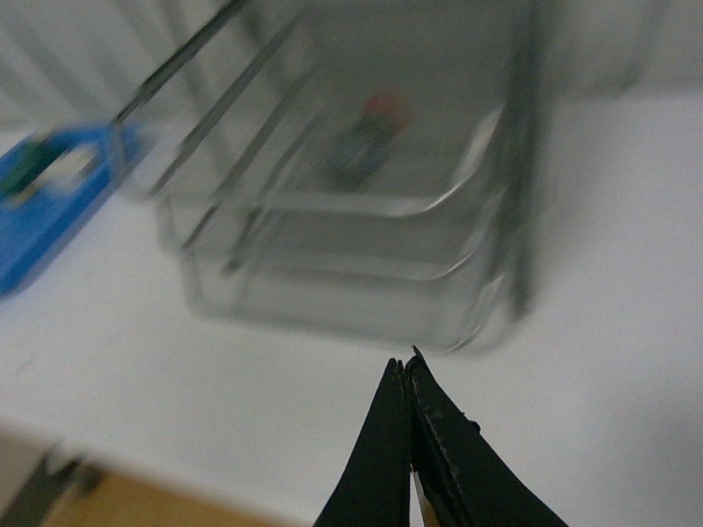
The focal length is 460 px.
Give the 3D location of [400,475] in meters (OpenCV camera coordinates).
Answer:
(0.007, 0.031, 0.067)

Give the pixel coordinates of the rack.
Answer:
(323, 206)

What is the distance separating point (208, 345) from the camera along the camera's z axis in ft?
1.340

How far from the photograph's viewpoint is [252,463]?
1.086ft

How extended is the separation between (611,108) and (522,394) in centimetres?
33.1

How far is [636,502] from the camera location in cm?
26.2

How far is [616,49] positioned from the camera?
17.31 inches

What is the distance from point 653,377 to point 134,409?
39.4cm

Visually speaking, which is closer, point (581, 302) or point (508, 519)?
point (508, 519)

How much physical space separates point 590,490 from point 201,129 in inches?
14.40

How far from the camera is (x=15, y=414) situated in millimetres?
416

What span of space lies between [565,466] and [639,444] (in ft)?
0.152

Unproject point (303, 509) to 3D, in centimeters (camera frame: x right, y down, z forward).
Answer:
(-3.2, 16.2, 30.3)

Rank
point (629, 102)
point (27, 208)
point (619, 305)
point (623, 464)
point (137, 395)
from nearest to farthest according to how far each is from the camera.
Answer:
point (623, 464)
point (619, 305)
point (137, 395)
point (629, 102)
point (27, 208)

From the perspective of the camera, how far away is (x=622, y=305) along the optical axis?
339mm

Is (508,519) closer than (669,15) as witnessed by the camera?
Yes

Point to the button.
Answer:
(367, 130)

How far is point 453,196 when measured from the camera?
228 millimetres

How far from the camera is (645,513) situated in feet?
0.846
